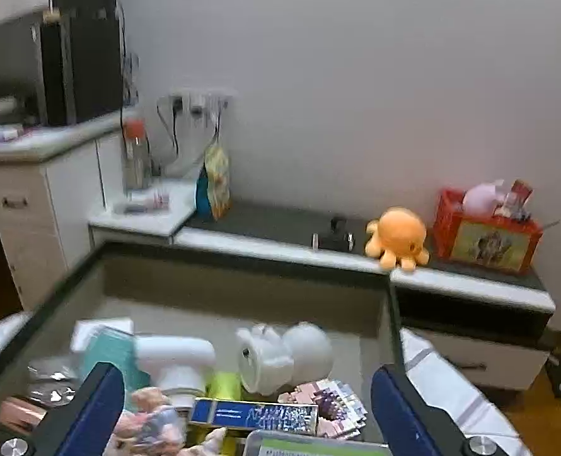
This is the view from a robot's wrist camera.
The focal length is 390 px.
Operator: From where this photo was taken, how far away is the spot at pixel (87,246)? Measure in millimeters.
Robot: 1151 millimeters
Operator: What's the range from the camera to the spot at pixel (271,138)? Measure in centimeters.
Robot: 131.1 centimeters
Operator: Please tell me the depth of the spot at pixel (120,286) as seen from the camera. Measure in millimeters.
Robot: 368 millimeters
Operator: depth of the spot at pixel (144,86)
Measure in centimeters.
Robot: 131.5 centimeters
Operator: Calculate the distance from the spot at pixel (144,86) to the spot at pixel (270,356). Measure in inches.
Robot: 52.2 inches
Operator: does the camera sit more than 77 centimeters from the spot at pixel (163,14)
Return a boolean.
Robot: true
